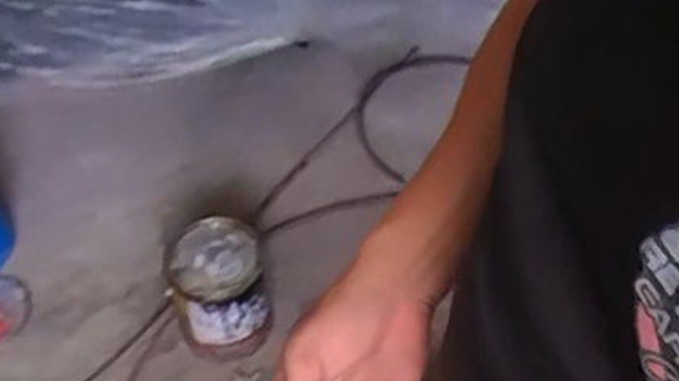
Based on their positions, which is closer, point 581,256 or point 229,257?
point 581,256

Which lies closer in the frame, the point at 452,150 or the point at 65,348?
the point at 452,150

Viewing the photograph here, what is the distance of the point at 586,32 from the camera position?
0.37 meters

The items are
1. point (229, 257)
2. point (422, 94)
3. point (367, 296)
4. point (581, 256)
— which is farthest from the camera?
point (422, 94)

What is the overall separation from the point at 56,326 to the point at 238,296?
35.9cm

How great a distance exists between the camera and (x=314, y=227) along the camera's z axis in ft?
5.51

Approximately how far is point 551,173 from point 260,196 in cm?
132.6

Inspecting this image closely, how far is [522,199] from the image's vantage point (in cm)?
37.6

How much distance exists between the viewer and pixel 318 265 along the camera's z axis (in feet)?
5.41

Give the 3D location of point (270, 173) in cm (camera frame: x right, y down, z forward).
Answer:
(-12.8, -3.1, 169.6)

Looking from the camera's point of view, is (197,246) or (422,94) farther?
(422,94)

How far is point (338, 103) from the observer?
1766 millimetres

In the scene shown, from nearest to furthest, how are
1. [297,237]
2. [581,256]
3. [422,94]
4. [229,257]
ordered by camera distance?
1. [581,256]
2. [229,257]
3. [297,237]
4. [422,94]

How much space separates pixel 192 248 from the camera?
1.42 meters

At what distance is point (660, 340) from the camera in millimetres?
282

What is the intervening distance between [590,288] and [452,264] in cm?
20.7

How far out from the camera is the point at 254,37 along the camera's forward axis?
4.637 feet

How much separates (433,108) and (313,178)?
31.0 centimetres

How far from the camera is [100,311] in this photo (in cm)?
158.1

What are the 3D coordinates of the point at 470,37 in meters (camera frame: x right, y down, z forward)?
(0.199, -0.233, 1.374)

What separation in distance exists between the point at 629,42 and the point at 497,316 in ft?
0.42

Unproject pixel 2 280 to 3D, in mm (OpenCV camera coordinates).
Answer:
(-581, 154, 1600)

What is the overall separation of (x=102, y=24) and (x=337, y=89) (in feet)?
1.83
